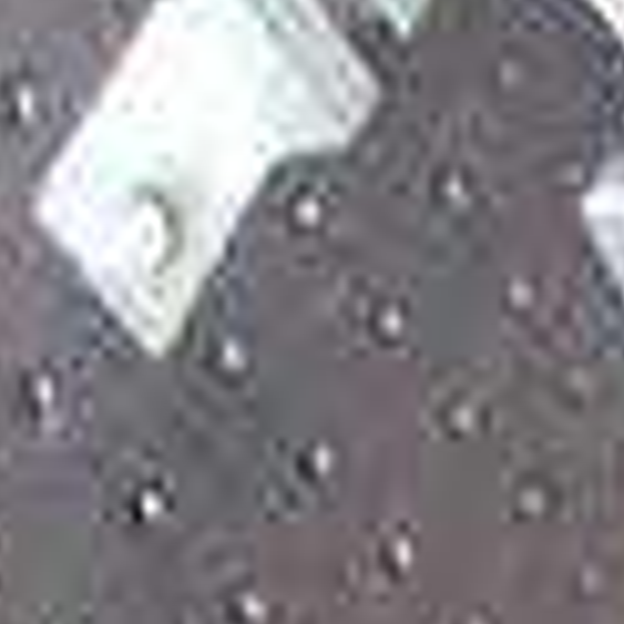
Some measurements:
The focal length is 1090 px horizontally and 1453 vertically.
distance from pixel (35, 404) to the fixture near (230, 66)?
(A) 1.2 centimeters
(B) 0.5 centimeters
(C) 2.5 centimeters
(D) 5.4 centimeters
(D)
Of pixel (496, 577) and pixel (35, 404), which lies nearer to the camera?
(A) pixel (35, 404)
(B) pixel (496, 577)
(A)
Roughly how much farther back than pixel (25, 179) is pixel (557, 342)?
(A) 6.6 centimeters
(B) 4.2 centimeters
(A)
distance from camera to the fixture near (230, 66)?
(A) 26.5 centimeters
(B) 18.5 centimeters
(B)
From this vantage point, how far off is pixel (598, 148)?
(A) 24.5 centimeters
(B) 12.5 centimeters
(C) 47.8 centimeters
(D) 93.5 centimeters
(A)
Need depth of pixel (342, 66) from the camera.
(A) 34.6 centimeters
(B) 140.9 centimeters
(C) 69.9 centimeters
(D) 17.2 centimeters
(D)
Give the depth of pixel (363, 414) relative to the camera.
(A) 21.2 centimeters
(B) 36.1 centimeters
(A)
